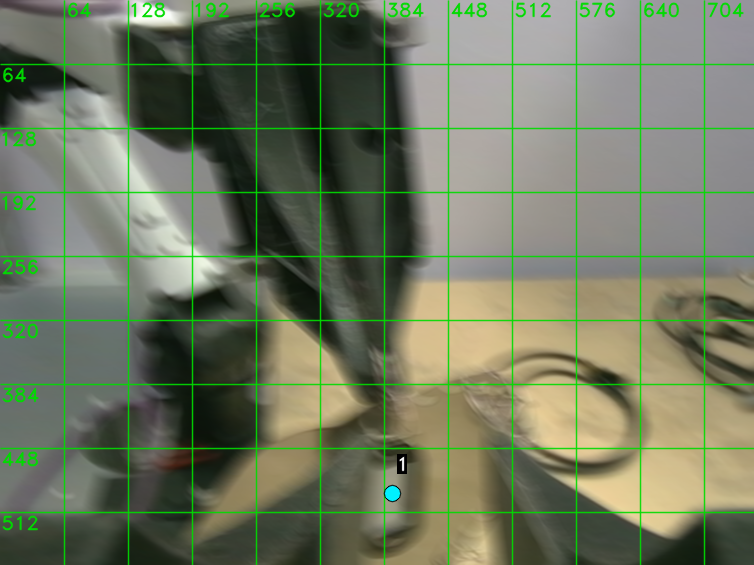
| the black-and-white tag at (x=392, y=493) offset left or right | left 1.2 centimeters |
